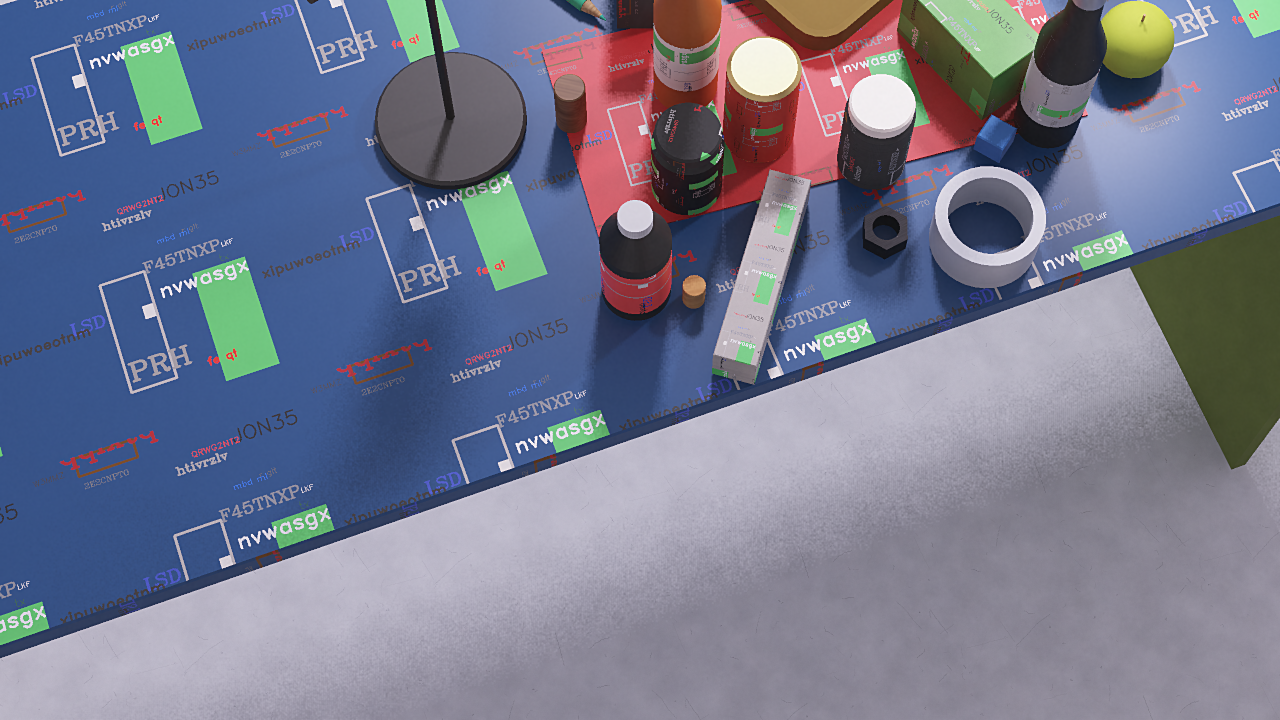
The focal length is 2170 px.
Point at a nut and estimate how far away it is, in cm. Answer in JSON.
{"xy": [888, 220], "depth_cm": 196.2}
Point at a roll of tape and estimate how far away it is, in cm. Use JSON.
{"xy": [994, 192], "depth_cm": 196.1}
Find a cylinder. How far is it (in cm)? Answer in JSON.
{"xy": [693, 291], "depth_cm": 191.7}
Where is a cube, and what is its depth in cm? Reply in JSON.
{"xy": [995, 138], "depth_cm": 197.3}
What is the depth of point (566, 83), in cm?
195.8
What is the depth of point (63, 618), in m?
1.834
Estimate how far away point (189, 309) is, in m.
1.943
